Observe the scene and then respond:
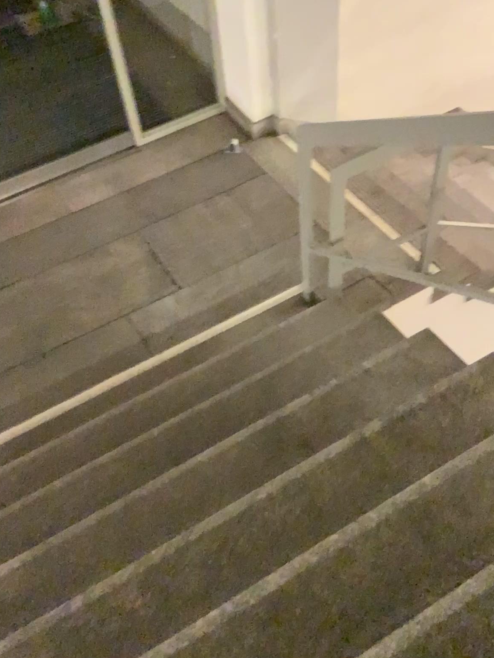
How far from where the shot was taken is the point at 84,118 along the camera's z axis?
15.7ft

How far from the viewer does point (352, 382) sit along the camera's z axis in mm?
2441

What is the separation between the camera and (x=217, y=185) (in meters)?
4.15

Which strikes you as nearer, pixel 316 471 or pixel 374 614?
pixel 374 614

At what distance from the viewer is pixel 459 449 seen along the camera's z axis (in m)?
1.95

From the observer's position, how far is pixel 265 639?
1.52 m

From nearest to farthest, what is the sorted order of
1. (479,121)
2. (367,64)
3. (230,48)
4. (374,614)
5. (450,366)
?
1. (374,614)
2. (479,121)
3. (450,366)
4. (230,48)
5. (367,64)

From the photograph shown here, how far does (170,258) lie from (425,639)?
2.73 meters

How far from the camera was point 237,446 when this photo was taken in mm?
2319

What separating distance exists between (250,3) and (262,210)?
1138 mm

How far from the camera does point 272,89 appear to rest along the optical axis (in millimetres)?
4147

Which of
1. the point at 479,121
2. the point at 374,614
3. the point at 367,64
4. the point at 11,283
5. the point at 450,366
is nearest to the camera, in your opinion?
the point at 374,614

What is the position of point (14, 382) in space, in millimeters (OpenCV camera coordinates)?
(-1121, 258, 3283)

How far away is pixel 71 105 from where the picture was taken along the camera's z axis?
16.2ft

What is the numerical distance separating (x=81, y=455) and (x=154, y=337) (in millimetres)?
867

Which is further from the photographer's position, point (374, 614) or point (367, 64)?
point (367, 64)

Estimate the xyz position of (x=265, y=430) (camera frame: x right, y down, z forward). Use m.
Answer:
(0.07, 0.35, 2.35)

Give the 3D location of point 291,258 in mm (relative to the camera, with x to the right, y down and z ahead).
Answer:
(241, -384, 3675)

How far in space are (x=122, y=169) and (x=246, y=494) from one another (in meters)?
2.81

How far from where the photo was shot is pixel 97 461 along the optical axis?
2515 millimetres

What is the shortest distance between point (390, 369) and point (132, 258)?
1869 millimetres

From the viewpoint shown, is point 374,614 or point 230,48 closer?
point 374,614

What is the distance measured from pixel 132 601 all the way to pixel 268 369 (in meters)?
1.16
